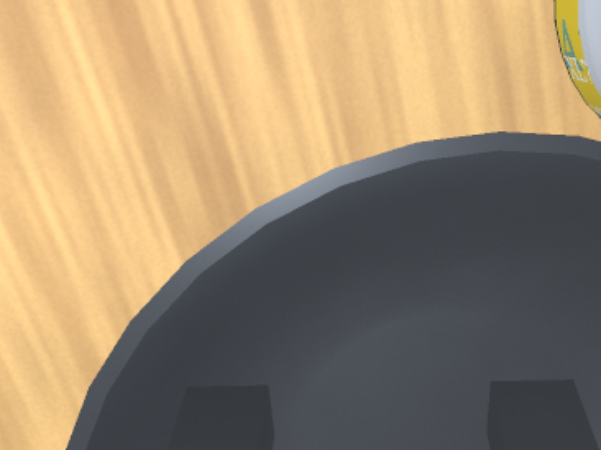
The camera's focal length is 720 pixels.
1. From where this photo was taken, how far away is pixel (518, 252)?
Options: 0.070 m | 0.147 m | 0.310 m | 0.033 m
0.147 m
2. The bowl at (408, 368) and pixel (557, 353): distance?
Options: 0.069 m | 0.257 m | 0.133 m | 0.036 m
0.036 m
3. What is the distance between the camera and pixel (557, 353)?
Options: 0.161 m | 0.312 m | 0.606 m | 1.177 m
0.161 m
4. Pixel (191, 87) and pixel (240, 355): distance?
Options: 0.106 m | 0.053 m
0.053 m
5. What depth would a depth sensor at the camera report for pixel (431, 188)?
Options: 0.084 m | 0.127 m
0.127 m
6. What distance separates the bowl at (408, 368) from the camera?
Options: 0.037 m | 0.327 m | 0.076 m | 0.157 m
0.157 m
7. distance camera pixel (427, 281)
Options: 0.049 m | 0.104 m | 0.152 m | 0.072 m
0.152 m
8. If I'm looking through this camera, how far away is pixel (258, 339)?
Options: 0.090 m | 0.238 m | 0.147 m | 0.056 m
0.147 m
